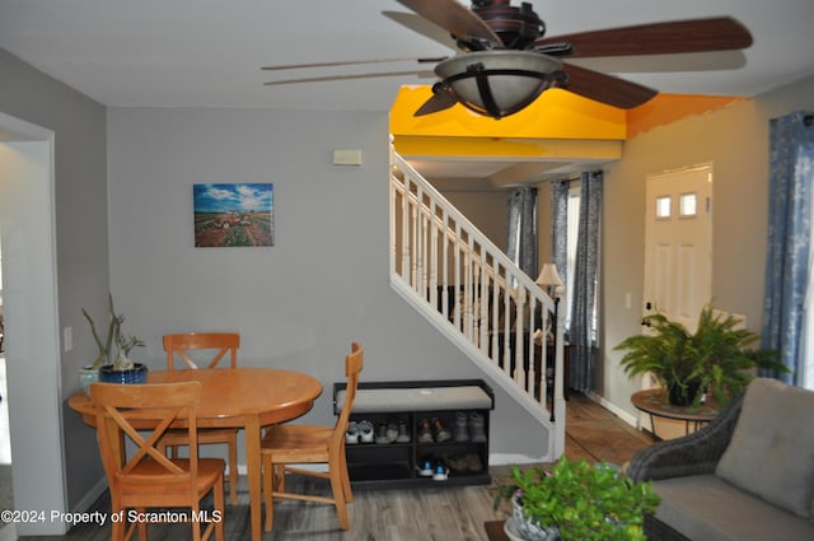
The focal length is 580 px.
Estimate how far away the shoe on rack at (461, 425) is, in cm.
380.4
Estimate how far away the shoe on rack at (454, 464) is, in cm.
386.5
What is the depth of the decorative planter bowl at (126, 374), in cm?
313.3
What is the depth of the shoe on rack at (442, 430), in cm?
381.8
